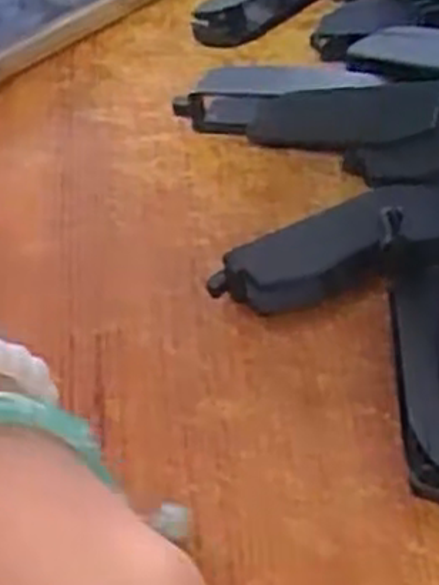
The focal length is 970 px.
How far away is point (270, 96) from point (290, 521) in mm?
141

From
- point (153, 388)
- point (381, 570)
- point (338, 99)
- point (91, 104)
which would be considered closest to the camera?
point (381, 570)

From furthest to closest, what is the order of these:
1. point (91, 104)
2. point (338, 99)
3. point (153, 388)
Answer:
1. point (91, 104)
2. point (338, 99)
3. point (153, 388)

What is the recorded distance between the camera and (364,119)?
300 mm

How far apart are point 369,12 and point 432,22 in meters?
0.030

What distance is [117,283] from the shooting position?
11.73 inches

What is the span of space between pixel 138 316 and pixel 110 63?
117 mm

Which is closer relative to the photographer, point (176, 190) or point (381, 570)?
point (381, 570)

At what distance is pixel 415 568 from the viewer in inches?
9.31

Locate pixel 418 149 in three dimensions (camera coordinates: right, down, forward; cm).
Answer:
(6.0, -4.4, 29.0)

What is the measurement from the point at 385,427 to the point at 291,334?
39mm

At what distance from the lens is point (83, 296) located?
0.297 m

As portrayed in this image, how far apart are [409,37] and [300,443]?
0.482 feet

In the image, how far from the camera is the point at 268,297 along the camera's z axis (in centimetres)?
28.0

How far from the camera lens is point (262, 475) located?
256 millimetres

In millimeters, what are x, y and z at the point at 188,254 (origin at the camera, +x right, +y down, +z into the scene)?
(-9, -12, 303)

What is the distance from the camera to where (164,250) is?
304mm

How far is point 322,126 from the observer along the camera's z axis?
0.313 metres

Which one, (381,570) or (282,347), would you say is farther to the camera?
(282,347)

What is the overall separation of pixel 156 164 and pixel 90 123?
33 mm

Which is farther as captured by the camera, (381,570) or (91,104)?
(91,104)

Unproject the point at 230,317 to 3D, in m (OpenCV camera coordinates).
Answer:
(0.003, 0.007, 0.286)

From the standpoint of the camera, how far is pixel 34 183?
330 millimetres
